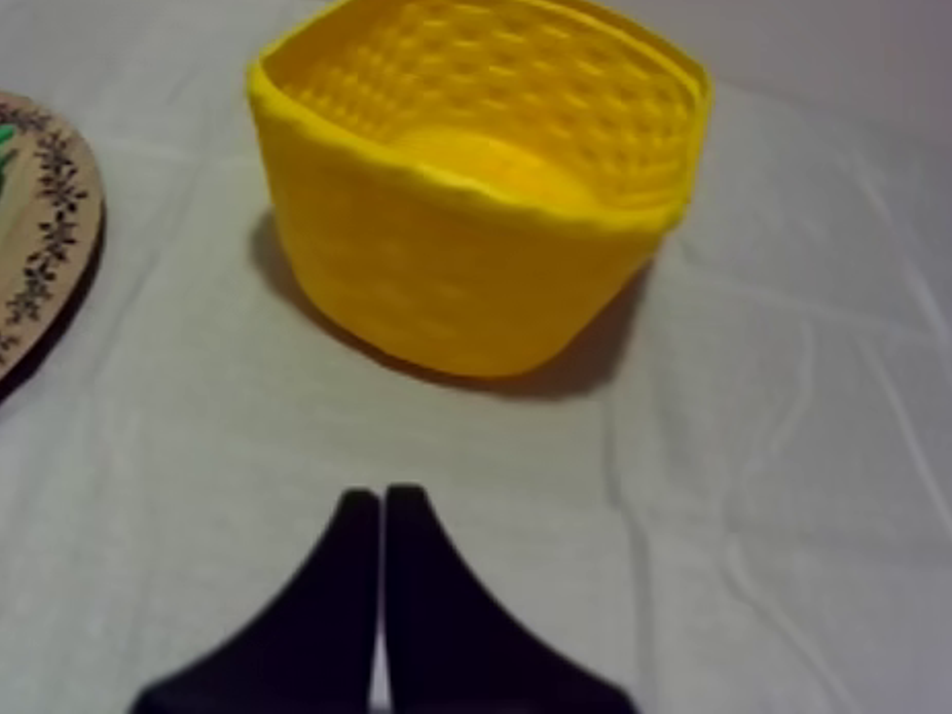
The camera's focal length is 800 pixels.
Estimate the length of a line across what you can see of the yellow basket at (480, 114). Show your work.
Physical size ≈ 16.0 cm
Edge pixels: (252, 99), (662, 235)
Size in pixels = √((662 − 252)² + (235 − 99)²) = 432 px
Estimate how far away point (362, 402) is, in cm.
33.2
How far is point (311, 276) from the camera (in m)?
0.34
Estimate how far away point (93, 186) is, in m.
0.38
